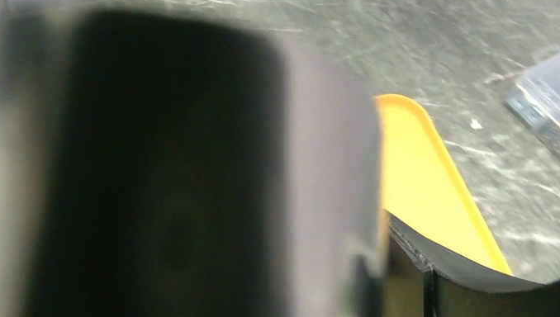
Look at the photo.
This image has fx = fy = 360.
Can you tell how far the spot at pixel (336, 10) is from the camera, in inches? It's 17.8in away.
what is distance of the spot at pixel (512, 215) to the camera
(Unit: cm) 31.4cm, roughly.
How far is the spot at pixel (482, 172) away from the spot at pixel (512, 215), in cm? Looks like 4.8cm.
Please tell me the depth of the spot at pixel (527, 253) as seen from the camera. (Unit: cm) It's 29.6cm away.
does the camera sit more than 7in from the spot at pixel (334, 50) Yes.
